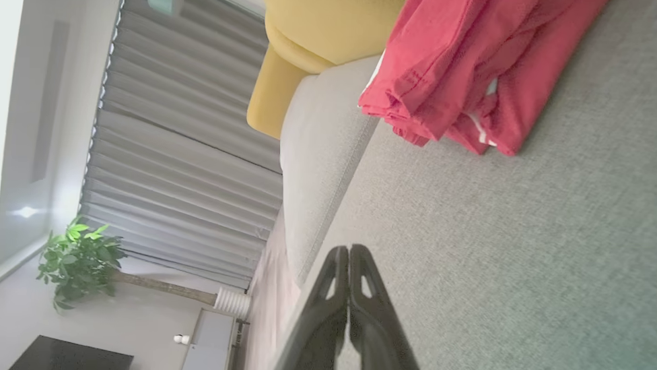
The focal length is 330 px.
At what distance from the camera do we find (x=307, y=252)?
0.72 meters

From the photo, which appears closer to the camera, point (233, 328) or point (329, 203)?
point (329, 203)

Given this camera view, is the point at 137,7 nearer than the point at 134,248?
Yes

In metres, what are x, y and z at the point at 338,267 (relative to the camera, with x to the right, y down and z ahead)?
(0.003, 0.023, 0.090)

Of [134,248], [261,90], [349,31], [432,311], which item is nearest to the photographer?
[432,311]

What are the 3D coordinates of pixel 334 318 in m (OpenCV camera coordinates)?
(0.001, 0.031, 0.073)

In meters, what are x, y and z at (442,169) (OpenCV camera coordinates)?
(0.082, -0.011, 0.239)

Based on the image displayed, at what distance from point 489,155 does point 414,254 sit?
8.2 centimetres

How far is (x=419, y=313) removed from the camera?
20.2 cm

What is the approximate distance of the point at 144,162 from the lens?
374.2 cm

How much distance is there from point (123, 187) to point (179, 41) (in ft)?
5.44

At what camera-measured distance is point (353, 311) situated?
0.08 metres

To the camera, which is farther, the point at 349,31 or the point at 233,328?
the point at 233,328

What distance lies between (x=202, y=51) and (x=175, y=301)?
2.64 m

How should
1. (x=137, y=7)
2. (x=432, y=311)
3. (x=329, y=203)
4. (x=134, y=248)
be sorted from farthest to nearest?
(x=134, y=248) > (x=137, y=7) > (x=329, y=203) > (x=432, y=311)

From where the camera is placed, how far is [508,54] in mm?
179

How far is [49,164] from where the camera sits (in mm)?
3322

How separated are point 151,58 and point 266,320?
2.80 meters

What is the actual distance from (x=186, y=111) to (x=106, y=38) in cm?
88.6

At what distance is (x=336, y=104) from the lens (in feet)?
2.84

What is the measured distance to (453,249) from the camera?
197 mm

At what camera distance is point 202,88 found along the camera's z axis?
3680mm

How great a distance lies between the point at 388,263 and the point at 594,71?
0.567 ft
